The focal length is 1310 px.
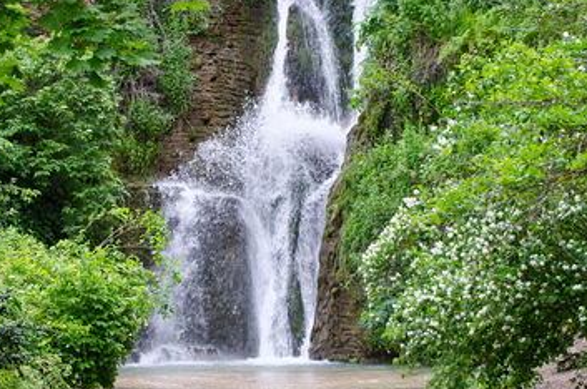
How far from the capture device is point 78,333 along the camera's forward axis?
15.2m

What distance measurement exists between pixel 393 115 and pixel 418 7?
1.99m

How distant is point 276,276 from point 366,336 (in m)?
2.40

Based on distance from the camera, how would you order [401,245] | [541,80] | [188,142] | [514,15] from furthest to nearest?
[188,142]
[514,15]
[401,245]
[541,80]

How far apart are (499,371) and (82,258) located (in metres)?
7.08

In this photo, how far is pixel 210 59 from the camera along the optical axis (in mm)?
27774

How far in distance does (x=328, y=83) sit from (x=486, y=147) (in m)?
15.6

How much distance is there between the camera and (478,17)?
2139cm

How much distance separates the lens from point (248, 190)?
2537 centimetres

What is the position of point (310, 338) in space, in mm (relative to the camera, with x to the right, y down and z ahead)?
(281, 2546, 23452)

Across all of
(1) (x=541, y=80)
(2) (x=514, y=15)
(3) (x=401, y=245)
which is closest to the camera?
(1) (x=541, y=80)

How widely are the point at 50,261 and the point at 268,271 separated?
28.1ft

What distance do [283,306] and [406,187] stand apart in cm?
419

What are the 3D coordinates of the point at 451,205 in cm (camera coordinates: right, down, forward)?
(129, 9, 1096)

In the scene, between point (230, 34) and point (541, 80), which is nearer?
point (541, 80)

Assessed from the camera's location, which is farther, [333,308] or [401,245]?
[333,308]

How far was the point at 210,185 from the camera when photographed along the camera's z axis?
25.5 meters

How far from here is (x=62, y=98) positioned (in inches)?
962

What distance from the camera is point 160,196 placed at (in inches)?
987

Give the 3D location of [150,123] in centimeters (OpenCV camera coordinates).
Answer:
(-288, -142, 2624)

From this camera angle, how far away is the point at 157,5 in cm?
2924

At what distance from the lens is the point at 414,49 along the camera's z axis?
2379cm

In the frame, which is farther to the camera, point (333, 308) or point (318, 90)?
point (318, 90)
